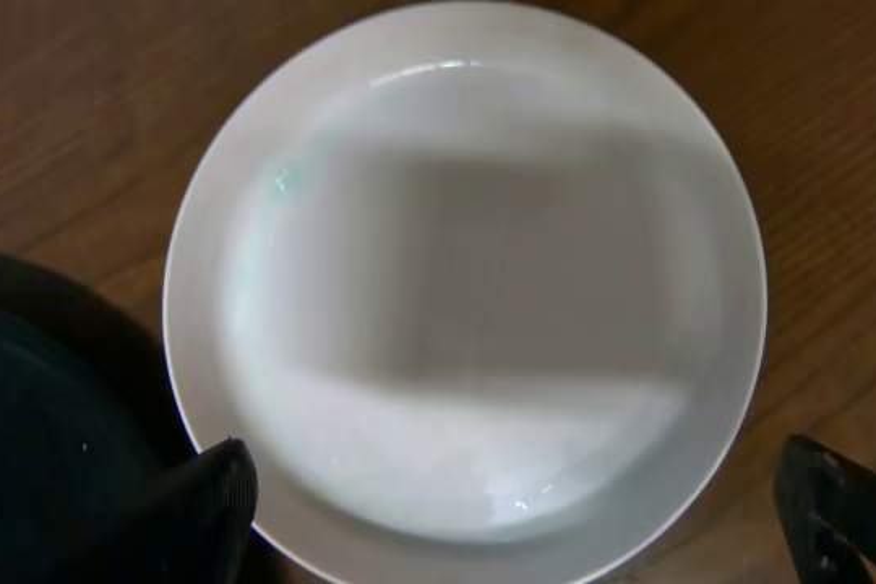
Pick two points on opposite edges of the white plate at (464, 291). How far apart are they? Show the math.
Actual size: about 19.1 cm
Edges: (164, 293), (764, 293)
Size in the image = 764 - 164 = 600 px
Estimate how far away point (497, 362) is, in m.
0.183
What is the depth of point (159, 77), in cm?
22.5
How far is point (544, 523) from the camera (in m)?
0.168
